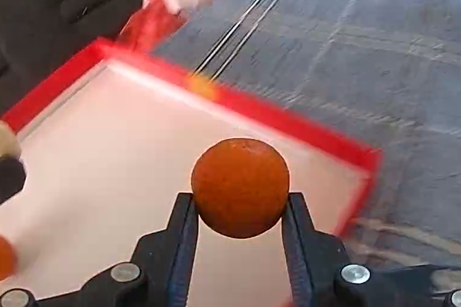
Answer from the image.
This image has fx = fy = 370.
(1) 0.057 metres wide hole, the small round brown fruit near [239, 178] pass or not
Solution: Yes
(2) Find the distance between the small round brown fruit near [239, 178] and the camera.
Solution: The small round brown fruit near [239, 178] sits about 0.105 metres away.
